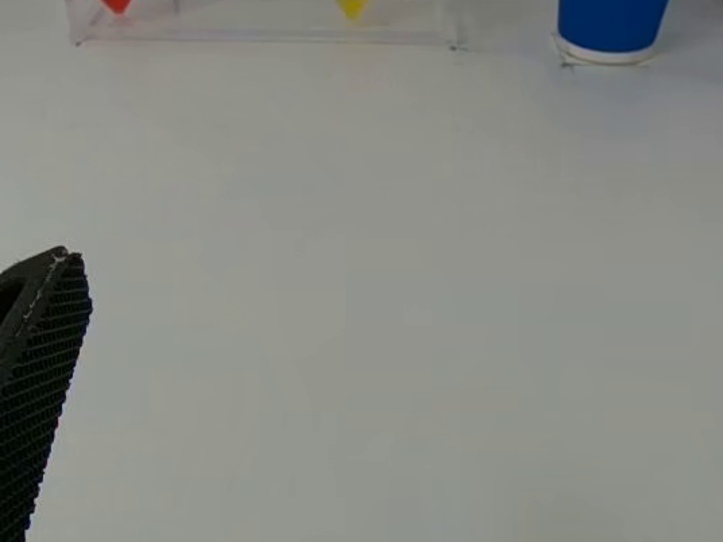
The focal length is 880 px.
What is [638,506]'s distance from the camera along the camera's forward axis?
0.861 feet

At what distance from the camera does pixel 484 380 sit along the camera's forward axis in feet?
1.002

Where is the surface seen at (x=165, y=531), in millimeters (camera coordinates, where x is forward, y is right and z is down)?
(252, -57, 76)

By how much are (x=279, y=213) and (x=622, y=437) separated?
177mm

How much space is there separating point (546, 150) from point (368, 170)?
92 mm

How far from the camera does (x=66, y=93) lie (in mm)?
480

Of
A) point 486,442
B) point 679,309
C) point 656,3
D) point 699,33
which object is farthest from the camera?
point 699,33

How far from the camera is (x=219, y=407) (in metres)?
0.292

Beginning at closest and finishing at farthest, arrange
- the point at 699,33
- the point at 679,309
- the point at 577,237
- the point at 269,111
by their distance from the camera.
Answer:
the point at 679,309 < the point at 577,237 < the point at 269,111 < the point at 699,33

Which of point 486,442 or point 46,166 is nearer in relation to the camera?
point 486,442

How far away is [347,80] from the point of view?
49.9 cm

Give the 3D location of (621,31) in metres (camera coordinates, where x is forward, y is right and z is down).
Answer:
(0.509, 0.148, -0.136)

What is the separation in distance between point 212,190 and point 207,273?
0.206 ft

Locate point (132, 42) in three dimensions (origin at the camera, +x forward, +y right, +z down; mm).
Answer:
(537, -139, -138)

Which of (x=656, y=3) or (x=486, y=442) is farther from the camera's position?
(x=656, y=3)

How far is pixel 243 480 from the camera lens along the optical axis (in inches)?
10.52

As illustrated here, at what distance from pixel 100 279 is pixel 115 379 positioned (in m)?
0.060

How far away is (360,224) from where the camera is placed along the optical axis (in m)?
0.383

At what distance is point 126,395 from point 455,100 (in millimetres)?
265

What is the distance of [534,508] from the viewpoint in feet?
0.855

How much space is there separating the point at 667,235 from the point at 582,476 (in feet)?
0.493

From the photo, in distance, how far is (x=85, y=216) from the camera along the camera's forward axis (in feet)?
1.262

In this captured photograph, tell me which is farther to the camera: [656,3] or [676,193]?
[656,3]
